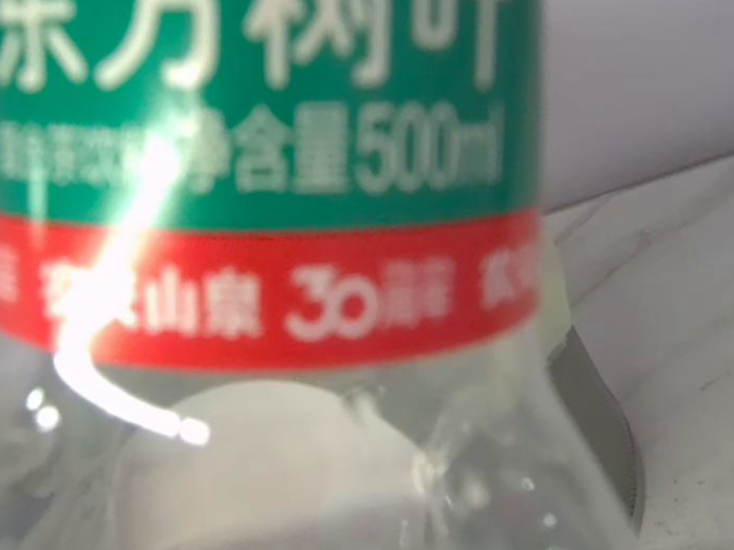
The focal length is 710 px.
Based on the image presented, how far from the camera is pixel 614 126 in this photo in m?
0.617

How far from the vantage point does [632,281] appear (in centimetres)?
58.7

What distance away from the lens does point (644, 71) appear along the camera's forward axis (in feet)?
1.891

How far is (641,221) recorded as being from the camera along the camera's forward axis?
613mm

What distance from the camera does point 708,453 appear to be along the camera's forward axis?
486mm

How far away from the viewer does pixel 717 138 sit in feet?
2.013

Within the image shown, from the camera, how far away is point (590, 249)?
626 mm

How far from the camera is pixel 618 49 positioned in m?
0.564
